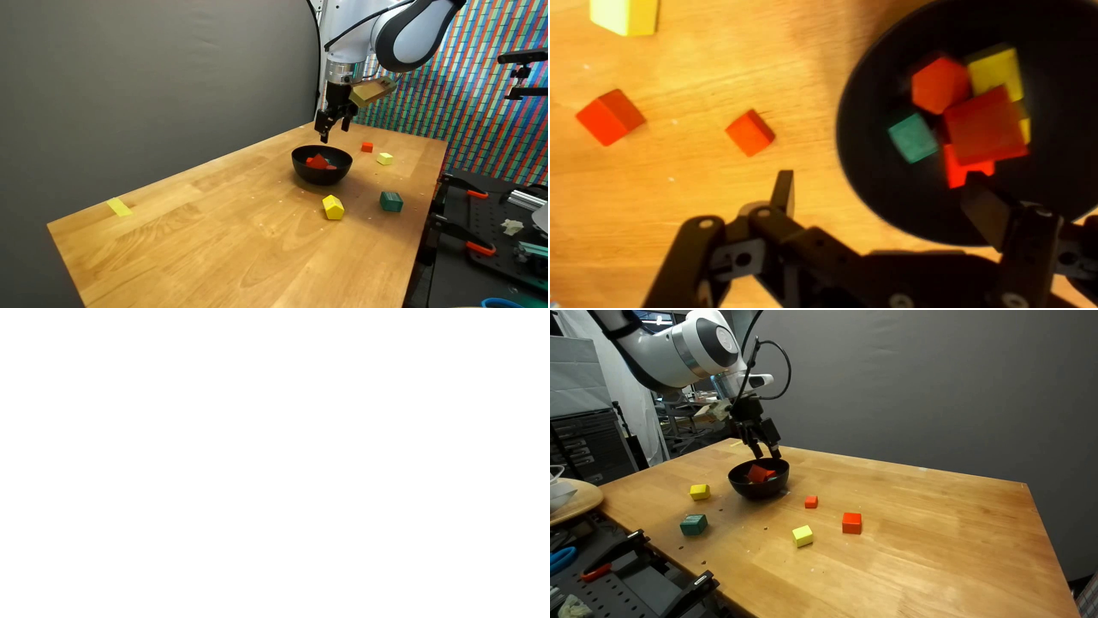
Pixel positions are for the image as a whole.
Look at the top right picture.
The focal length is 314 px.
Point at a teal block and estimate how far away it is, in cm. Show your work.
Pixel: (912, 137)
Edges: (897, 149), (930, 129)
Size in pixels = √((930 − 897)² + (149 − 129)²) = 39 px
True size ≈ 2.7 cm
Depth = focal length × true size / size in pixels = 314 × 2.7 / 39 = 21.7 cm
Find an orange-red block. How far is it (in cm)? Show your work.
Pixel: (939, 85)
Edges: (926, 65), (952, 105)
Size in pixels = √((952 − 926)² + (105 − 65)²) = 48 px
True size ≈ 3.3 cm
Depth = focal length × true size / size in pixels = 314 × 3.3 / 48 = 21.6 cm
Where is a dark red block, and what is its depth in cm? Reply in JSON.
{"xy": [984, 126], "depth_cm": 19.1}
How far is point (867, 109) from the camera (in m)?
0.238
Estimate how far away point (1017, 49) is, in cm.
21.0
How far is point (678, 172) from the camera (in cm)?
33.3
